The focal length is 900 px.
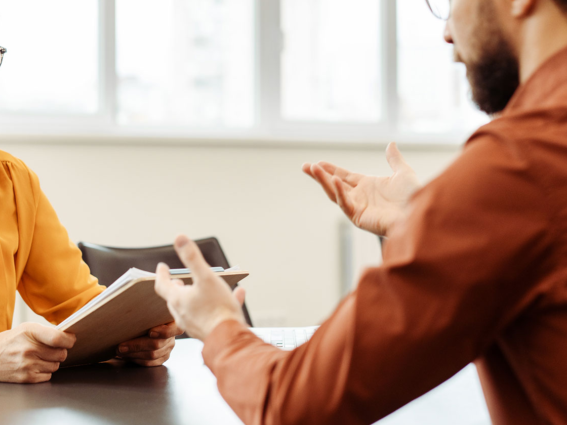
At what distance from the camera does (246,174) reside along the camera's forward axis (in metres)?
4.61

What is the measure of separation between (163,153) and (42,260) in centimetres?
242

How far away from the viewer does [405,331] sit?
88 cm

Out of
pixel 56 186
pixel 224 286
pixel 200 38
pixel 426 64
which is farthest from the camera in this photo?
pixel 426 64

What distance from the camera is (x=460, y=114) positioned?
5646 millimetres

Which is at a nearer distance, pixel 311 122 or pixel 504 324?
pixel 504 324

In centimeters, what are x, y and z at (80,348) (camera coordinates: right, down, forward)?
(-34, 23, 148)

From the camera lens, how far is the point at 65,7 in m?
4.16

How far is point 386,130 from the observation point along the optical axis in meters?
5.29

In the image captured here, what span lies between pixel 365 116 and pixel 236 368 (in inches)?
173

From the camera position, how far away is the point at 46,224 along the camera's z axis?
1953 mm

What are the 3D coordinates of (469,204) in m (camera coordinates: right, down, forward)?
(0.18, -0.01, 0.87)

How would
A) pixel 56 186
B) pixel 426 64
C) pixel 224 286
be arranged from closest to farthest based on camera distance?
1. pixel 224 286
2. pixel 56 186
3. pixel 426 64

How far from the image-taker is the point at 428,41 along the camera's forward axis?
5502mm

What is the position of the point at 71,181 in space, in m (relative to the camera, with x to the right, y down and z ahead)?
(-0.95, -0.14, 3.99)

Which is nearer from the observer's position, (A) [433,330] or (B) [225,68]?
(A) [433,330]

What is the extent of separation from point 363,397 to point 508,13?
1.50 feet

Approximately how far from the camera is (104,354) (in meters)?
1.58

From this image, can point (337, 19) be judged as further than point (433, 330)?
Yes

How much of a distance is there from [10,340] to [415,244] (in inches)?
30.3

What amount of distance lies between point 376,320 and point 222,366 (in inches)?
8.4

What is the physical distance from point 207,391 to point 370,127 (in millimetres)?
4035

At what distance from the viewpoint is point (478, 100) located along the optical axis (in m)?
1.10
